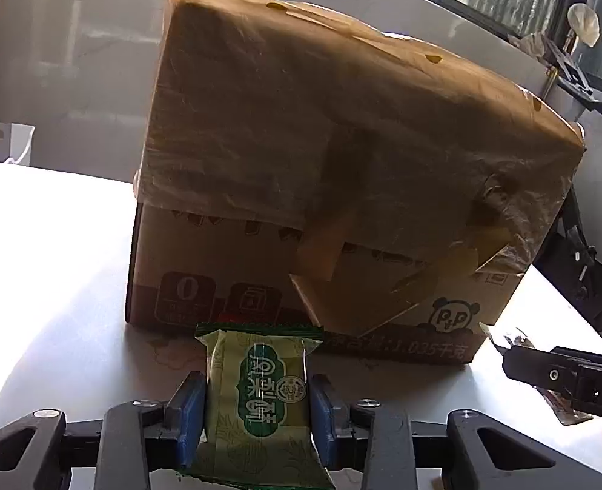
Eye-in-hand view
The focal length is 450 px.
Which is the far one, the point at (284, 317) or the point at (78, 141)?
The point at (78, 141) sits farther back.
Estimate the distance from the camera to the point at (493, 139). Give it in inches.
Around 10.3 inches.
Does the point at (502, 67) appear closer to the camera than the point at (22, 397) in this picture? (yes/no)
no
How far does the camera sit from the point at (442, 362), in inches?
It's roughly 14.3 inches from the lens.
